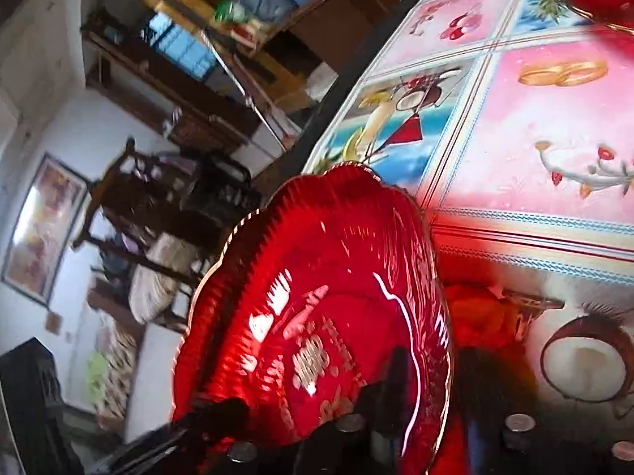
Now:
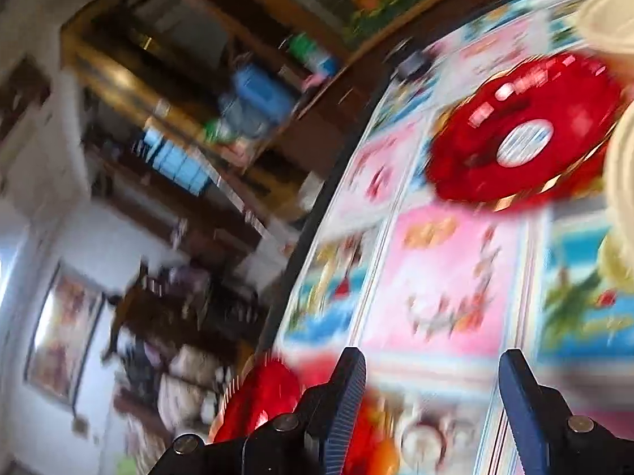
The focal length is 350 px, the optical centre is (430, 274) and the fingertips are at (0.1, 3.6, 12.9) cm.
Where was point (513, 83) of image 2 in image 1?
out of view
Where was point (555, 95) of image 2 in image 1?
out of view
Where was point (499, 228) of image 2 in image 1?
out of view
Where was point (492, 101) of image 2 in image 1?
out of view
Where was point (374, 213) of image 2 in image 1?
[459, 52]
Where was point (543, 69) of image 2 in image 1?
out of view
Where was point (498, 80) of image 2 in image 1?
out of view
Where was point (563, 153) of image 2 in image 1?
out of view
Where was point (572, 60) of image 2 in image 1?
out of view
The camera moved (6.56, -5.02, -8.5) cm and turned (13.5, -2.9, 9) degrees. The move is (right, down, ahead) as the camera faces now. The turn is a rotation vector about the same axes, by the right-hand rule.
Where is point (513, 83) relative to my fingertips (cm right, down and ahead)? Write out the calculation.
In image 1: out of view, so can't triangulate
Estimated depth ≈ 24.4 cm
Right of the camera ≈ 6.7 cm
Down from the camera ≈ -15.2 cm
Offset = (right, down, depth) - fingertips = (6.7, -15.2, 24.4) - (0.1, 3.6, 12.9) = (6.6, -18.8, 11.5) cm
Between the fingers? no
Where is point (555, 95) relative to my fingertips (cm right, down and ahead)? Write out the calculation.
In image 1: out of view, so can't triangulate
Estimated depth ≈ 22.2 cm
Right of the camera ≈ 9.2 cm
Down from the camera ≈ -13.2 cm
Offset = (right, down, depth) - fingertips = (9.2, -13.2, 22.2) - (0.1, 3.6, 12.9) = (9.1, -16.8, 9.3) cm
Between the fingers? no
